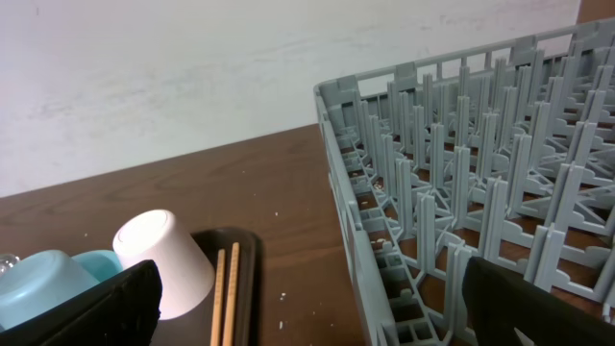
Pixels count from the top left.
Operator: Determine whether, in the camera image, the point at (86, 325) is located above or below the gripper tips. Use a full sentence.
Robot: In the camera image, the point at (86, 325) is below the gripper tips.
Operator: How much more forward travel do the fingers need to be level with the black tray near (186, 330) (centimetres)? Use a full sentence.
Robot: The remaining forward travel before the fingers are even with the black tray near (186, 330) is 12.1 centimetres.
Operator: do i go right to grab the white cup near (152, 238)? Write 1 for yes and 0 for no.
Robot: 0
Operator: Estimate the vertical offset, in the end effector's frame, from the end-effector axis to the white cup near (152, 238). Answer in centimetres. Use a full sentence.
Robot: The TCP, moving up or down in the end effector's frame to center on the white cup near (152, 238), needs to go 9.2 centimetres down.
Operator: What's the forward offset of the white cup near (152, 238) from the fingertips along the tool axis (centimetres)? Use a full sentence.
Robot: Along where the gripper points, the separation between its tips and the white cup near (152, 238) is 14.6 centimetres.
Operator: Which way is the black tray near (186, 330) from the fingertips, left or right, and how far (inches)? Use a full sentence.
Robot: Laterally, the black tray near (186, 330) lies away from the gripper tips by 4.2 inches to the left.
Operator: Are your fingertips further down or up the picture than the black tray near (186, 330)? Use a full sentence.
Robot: In the picture, the fingertips appear further up.
